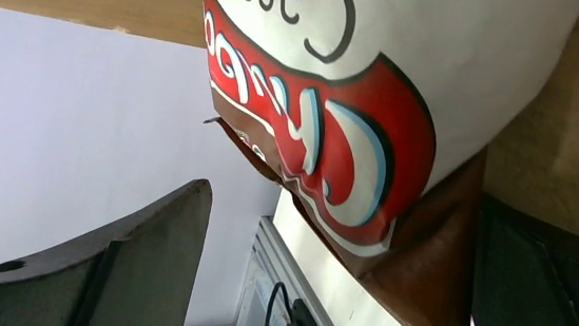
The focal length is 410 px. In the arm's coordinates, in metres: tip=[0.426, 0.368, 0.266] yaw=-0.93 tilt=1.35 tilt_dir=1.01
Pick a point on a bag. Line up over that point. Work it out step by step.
Bag: at (388, 16)
Going straight down, the gripper lands at: (326, 188)
Offset right in the picture ≈ 0.070 m
Offset up in the picture ≈ 0.025 m
Picture right, in the arm's axes = (cos(yaw), sin(yaw)) = (cos(-0.93), sin(-0.93)) = (0.598, -0.802)
Picture up, in the arm's axes = (-sin(yaw), cos(yaw)) = (0.802, 0.598)
Move = offset right * picture right + offset up * picture up = 0.070 * (0.598, -0.802) + 0.025 * (0.802, 0.598) = (0.062, -0.041) m
Target = tip + move = (0.426, 0.368) + (0.062, -0.041) = (0.488, 0.327) m
Length of the move = sqrt(0.062^2 + (-0.041)^2) = 0.074 m
Already lined up (within 0.02 m)? 0.074 >= 0.02, so no
